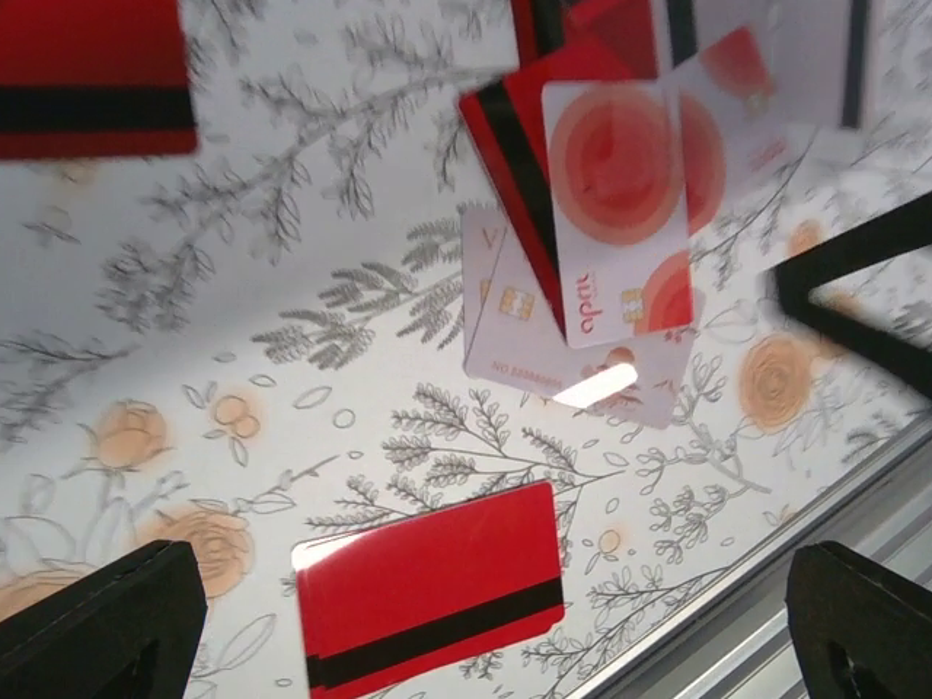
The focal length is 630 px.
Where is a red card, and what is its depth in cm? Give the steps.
Pixel: (433, 589)
Edge pixels: (303, 627), (558, 560)
Apparent size = √((558 − 303)² + (627 − 560)²) = 264 px
True size ≈ 8.8 cm
Depth = focal length × true size ÷ apparent size = 630 × 8.8 ÷ 264 = 21.0 cm
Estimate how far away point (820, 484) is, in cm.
27.6
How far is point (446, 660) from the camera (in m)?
0.211
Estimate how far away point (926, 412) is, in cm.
30.0
